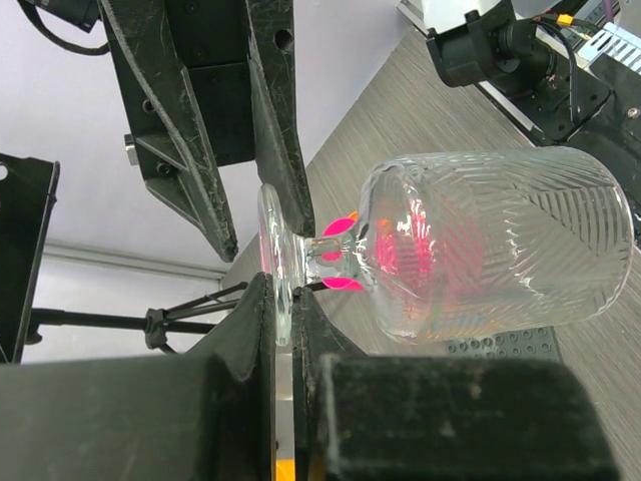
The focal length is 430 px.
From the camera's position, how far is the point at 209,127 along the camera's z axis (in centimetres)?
20.8

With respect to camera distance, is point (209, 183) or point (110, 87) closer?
point (209, 183)

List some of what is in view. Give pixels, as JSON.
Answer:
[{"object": "wine glass", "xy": [494, 242]}]

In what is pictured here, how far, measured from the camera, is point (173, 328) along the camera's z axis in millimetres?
660

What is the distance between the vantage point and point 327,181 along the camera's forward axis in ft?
2.682

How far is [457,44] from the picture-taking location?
455mm

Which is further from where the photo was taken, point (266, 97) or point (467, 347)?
point (467, 347)

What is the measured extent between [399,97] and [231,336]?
684mm

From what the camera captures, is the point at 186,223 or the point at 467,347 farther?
the point at 186,223

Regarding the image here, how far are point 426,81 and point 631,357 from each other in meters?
0.455

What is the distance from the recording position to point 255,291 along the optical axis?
0.132 metres

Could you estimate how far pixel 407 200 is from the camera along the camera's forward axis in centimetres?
13.6

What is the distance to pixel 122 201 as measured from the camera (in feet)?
2.780

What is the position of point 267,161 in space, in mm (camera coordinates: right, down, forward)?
(-22, -33, 181)

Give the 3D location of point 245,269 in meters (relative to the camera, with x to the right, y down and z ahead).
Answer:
(-0.174, 0.066, 0.995)

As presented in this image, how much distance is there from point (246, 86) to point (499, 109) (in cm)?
46.2

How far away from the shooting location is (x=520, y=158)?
14.7 centimetres
